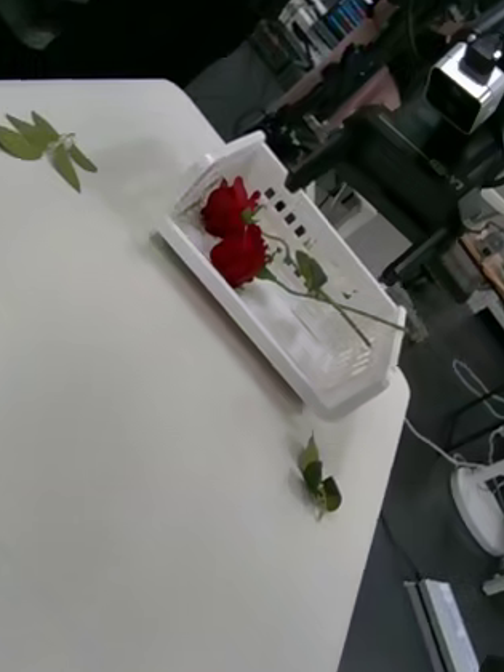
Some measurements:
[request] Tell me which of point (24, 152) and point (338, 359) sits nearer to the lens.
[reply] Point (24, 152), by the look of it.
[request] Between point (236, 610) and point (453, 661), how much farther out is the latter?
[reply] Point (453, 661) is 154.9 cm farther back.
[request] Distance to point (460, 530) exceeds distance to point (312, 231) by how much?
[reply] Point (460, 530) sits 187.8 cm further back.
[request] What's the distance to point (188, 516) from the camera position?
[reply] The depth is 57.0 cm.
